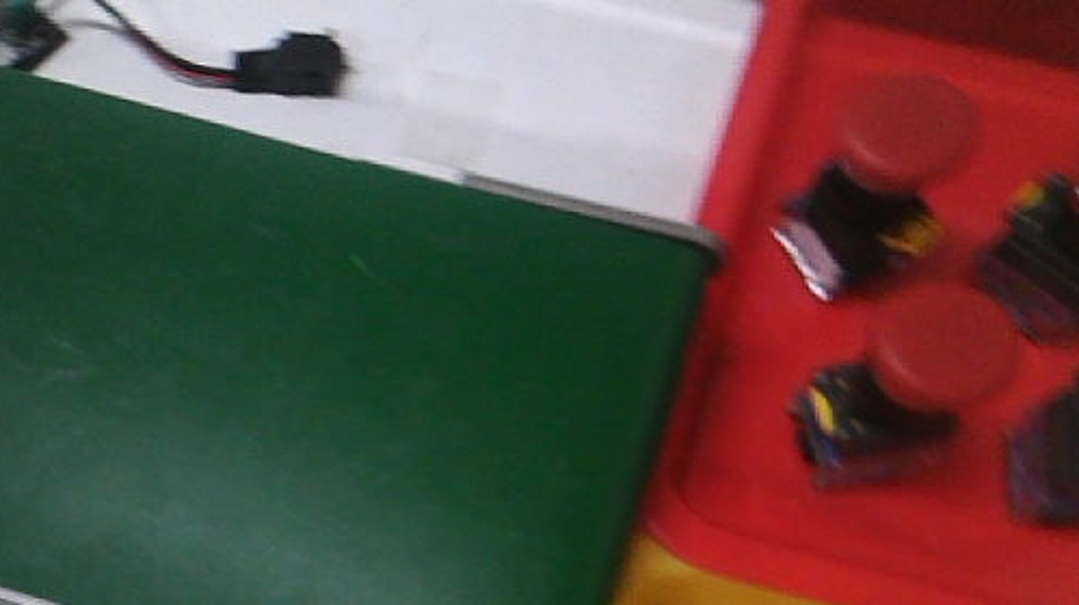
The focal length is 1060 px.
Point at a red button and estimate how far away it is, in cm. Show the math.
Pixel: (909, 126)
Endpoints: (908, 74), (908, 191)
Size in pixels = 191 - 74 = 117 px
Physical size ~ 3.5 cm
Depth = focal length * physical size / size in pixels = 1060 * 3.5 / 117 = 31.7 cm
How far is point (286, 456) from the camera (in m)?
0.281
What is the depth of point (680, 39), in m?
0.410
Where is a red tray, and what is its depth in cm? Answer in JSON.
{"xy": [928, 547], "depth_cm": 33.2}
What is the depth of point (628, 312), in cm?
29.1
